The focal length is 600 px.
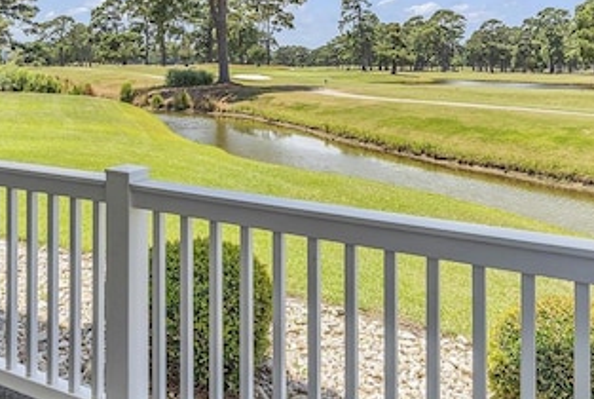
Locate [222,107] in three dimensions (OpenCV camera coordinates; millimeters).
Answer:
(-345, -426, 2727)

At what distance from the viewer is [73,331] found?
96.6 inches

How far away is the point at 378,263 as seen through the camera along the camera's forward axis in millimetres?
2947

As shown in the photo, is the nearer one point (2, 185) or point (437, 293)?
point (437, 293)

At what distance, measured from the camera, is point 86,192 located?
230cm

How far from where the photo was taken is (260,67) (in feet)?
8.75

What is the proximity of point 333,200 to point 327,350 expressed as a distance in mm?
830

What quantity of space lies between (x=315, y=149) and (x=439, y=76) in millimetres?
591

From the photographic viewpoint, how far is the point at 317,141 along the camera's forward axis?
8.63ft

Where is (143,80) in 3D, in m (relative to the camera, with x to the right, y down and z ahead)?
(-0.76, -0.58, 2.85)

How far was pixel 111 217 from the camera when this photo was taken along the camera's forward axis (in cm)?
223

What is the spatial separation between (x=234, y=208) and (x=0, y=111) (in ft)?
5.98

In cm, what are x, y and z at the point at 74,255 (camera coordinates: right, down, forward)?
(-90, 22, 242)

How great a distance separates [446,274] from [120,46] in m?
1.86

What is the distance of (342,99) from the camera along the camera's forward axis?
2598 millimetres

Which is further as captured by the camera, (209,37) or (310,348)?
(209,37)

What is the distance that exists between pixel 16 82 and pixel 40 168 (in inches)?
36.9

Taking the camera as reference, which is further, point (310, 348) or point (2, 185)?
point (2, 185)

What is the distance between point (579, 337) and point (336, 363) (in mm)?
1513

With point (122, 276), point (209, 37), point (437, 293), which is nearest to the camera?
point (437, 293)

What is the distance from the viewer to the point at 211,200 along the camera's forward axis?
2057 mm

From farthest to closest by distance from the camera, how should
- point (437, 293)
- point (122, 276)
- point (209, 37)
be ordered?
point (209, 37) → point (122, 276) → point (437, 293)

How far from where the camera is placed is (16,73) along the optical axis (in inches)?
121
